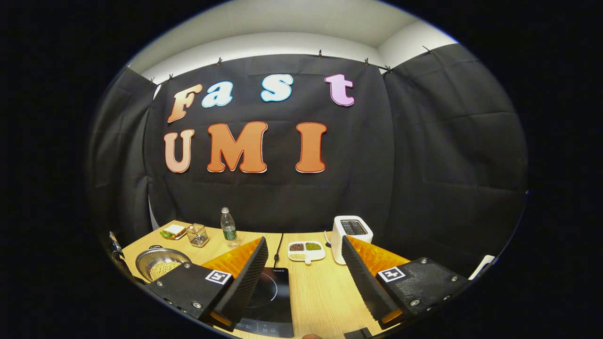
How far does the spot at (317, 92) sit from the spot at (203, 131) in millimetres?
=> 781
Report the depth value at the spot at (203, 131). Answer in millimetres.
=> 781
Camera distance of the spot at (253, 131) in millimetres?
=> 832
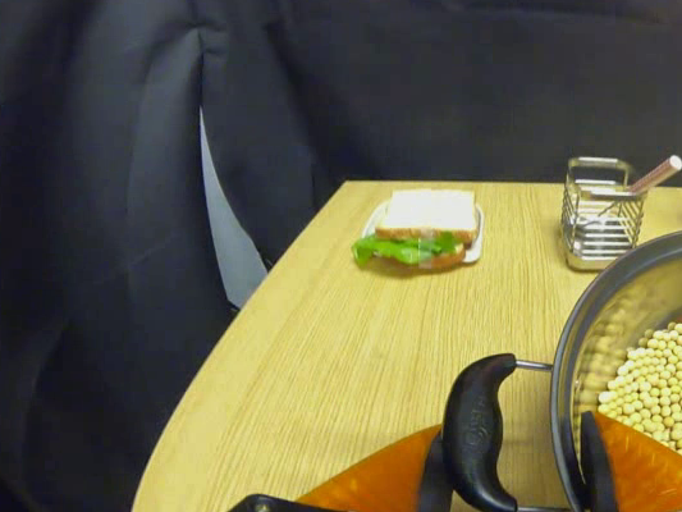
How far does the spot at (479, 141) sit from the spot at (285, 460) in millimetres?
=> 610
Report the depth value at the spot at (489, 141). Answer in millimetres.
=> 633
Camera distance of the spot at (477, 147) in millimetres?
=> 649
